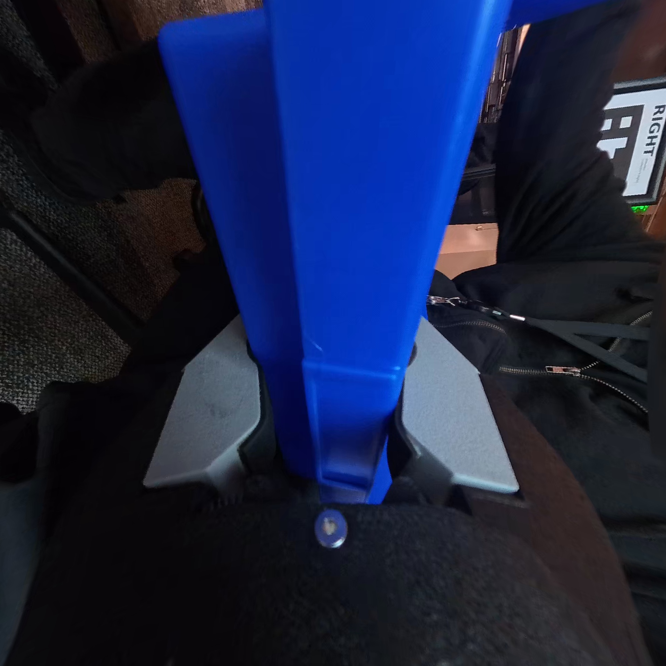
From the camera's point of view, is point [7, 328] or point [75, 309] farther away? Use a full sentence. As for point [75, 309] and point [7, 328], the farther away is point [75, 309].
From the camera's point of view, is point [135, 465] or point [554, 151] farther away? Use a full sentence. As for point [554, 151] and point [135, 465], the farther away is point [554, 151].
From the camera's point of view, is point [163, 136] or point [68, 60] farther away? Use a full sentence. As for point [68, 60] and point [163, 136], the farther away is point [68, 60].
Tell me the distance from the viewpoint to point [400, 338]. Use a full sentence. Point [400, 338] appears at a camera distance of 6.6 centimeters.
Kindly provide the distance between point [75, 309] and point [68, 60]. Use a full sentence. Measured point to point, point [75, 309] and point [68, 60] are 45.5 centimeters apart.
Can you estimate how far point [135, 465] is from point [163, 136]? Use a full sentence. Going straight from point [163, 136] to point [135, 465] covers 45.2 centimeters.
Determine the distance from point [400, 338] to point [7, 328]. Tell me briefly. Straight-line distance, point [400, 338] to point [7, 328]: 66.4 centimeters.
